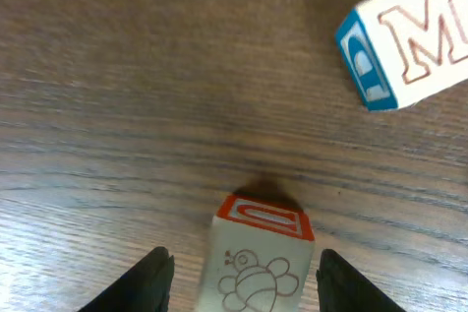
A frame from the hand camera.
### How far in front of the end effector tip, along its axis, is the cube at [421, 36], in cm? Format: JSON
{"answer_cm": 1.6}

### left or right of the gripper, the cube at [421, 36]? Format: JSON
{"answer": "right"}

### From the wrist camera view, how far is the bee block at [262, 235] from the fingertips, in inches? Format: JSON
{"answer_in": 0.4}

